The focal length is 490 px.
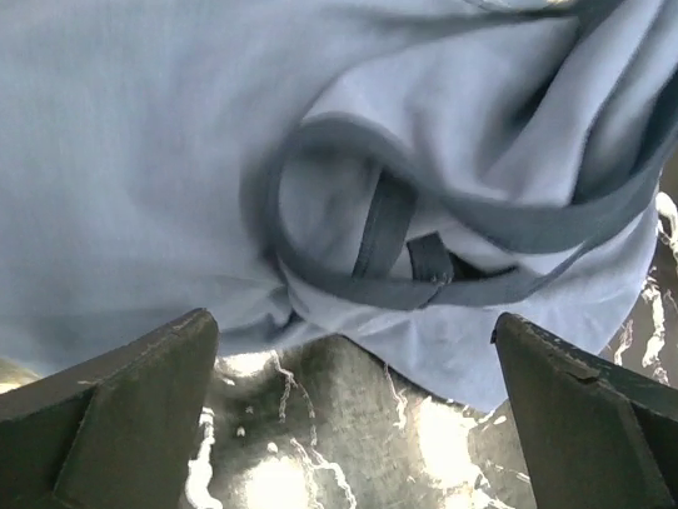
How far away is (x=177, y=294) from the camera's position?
17.5 cm

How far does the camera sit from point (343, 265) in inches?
6.88

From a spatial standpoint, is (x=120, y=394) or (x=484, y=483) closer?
(x=120, y=394)

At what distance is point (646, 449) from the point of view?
0.069 metres

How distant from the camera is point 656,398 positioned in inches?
2.97

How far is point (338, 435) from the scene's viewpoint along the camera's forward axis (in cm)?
21.6

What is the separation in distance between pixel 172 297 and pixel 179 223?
0.087 ft

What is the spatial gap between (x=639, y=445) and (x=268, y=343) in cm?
14.4

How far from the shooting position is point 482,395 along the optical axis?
234 mm

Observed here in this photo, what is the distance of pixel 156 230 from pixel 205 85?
51 millimetres

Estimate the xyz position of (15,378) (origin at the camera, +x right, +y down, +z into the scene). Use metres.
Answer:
(-0.116, 0.044, 0.179)

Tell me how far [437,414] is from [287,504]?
0.082 meters

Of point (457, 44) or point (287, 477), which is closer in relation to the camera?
point (457, 44)

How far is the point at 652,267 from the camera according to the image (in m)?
0.315

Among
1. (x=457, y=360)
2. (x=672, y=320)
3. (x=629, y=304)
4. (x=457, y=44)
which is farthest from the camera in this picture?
(x=672, y=320)

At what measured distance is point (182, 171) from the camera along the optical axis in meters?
0.168

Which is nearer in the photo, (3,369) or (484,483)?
(3,369)

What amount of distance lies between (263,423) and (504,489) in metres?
0.131

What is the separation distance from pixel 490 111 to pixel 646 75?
50mm

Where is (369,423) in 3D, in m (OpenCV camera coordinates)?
(0.014, 0.078, 0.223)

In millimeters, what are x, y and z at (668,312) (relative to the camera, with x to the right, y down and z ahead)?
(221, 39, 313)

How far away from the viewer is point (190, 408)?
0.126 m

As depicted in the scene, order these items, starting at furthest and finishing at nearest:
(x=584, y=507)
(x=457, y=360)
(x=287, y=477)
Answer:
(x=457, y=360), (x=287, y=477), (x=584, y=507)
